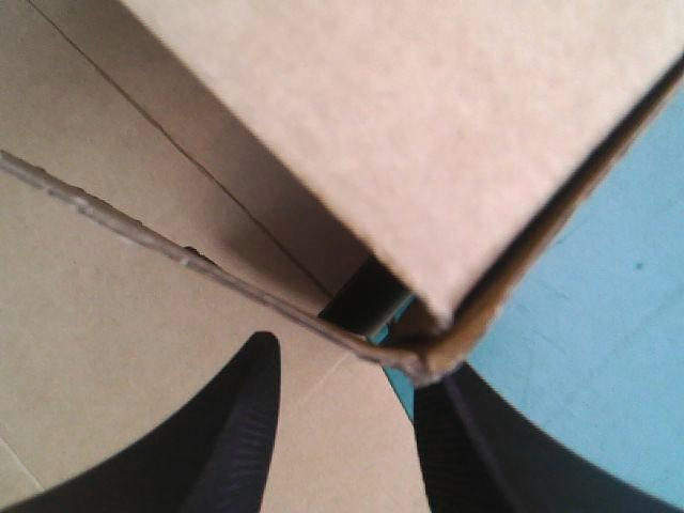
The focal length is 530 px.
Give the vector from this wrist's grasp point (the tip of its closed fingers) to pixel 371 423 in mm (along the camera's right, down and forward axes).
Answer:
(14, 63, 140)

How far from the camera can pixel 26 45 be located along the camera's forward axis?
0.944 ft

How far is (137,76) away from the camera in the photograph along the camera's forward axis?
28.1 centimetres

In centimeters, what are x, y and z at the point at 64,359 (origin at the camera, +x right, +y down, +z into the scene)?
(-14.6, 6.7, 28.1)

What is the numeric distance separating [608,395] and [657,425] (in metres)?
0.025

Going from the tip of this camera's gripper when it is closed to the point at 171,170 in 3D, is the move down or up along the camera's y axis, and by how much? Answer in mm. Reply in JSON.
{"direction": "up", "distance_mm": 64}

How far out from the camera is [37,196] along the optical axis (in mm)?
286

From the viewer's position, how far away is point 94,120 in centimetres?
28.2

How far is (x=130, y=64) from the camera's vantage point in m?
0.282

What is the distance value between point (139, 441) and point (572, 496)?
57mm

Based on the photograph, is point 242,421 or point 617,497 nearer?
point 617,497

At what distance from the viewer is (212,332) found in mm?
273

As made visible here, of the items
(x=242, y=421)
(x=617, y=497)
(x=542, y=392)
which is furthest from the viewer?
(x=542, y=392)

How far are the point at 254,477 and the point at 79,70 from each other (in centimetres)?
26.0

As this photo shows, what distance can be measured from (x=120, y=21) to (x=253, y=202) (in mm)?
121

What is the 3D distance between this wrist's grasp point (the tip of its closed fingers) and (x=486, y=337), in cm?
15.4

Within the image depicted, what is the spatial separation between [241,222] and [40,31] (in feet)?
0.498

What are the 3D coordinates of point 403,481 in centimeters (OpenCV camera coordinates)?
(3.1, 12.2, 26.0)

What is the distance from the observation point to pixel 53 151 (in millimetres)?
285

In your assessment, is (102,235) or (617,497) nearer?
(617,497)

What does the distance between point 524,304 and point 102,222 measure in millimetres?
219

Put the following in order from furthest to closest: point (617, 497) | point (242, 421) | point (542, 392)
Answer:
point (542, 392)
point (242, 421)
point (617, 497)

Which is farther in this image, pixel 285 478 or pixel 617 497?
pixel 285 478

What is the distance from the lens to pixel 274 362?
0.360ft

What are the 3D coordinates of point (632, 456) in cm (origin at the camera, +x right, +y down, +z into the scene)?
(13.5, 10.5, 24.8)

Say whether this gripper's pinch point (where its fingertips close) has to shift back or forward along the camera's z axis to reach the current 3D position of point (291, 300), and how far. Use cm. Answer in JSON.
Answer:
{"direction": "forward", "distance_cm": 14.5}

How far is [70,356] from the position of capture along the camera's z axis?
0.921 feet
